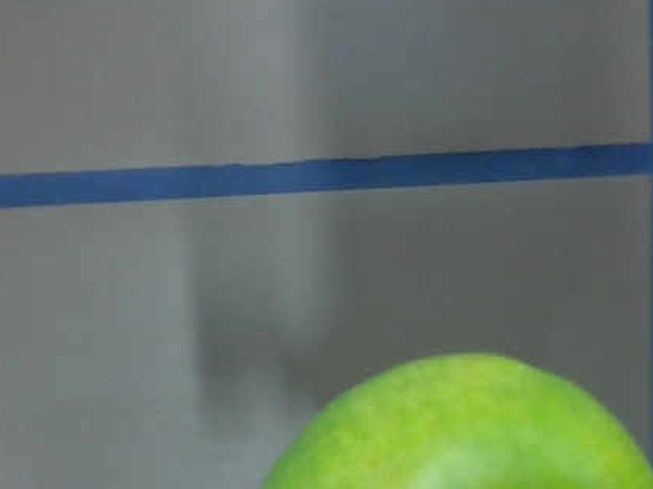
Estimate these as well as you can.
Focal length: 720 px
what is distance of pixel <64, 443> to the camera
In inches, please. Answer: 8.8
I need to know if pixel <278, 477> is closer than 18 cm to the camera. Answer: Yes
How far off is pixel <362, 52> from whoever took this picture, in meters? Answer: 0.225
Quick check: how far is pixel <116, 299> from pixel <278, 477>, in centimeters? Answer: 10.6
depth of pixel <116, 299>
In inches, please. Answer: 8.8
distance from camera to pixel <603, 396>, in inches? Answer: 8.7
